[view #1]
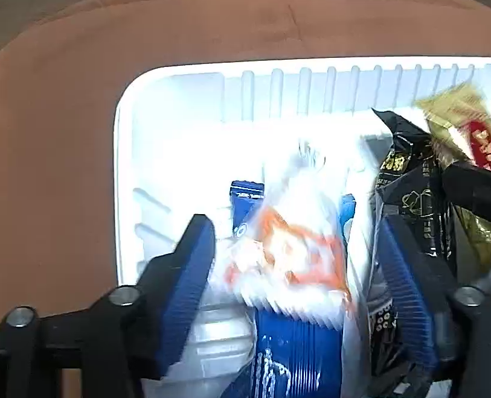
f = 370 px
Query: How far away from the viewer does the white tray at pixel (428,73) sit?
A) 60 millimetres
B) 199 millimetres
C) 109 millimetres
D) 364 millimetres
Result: B
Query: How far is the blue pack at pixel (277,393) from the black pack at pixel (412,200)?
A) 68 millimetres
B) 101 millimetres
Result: B
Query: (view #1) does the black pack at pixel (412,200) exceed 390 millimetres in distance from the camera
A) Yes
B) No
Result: B
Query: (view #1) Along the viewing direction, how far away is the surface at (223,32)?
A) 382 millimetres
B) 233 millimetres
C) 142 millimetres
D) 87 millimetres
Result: B
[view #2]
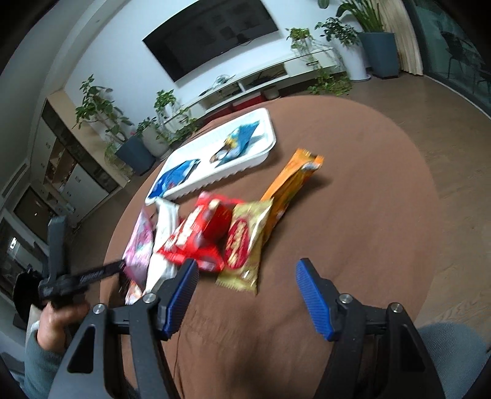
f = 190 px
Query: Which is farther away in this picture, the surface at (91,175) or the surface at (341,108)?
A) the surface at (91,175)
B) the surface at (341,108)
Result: A
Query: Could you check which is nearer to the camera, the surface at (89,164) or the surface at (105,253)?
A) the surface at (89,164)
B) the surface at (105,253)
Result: B
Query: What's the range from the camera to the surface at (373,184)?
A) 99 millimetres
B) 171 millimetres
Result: B
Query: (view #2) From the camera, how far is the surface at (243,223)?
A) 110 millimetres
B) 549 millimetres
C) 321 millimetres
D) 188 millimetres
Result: D
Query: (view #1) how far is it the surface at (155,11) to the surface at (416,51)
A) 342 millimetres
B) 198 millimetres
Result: B
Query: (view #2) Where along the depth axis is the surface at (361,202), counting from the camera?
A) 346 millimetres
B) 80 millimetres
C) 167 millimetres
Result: C
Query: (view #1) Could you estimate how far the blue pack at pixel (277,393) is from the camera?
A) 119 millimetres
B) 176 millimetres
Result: A
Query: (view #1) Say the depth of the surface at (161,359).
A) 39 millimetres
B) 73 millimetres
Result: B
